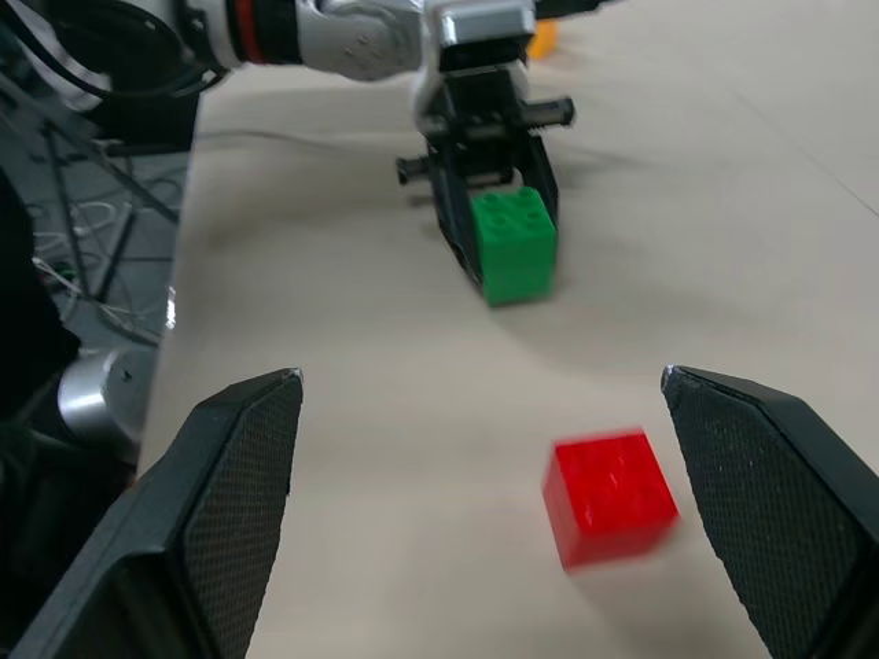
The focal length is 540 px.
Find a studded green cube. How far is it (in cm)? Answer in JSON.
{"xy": [517, 239], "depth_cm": 22.9}
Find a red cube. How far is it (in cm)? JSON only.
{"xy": [611, 508], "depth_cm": 15.8}
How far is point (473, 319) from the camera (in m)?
0.257
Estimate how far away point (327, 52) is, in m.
0.308
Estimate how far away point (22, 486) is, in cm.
30.3
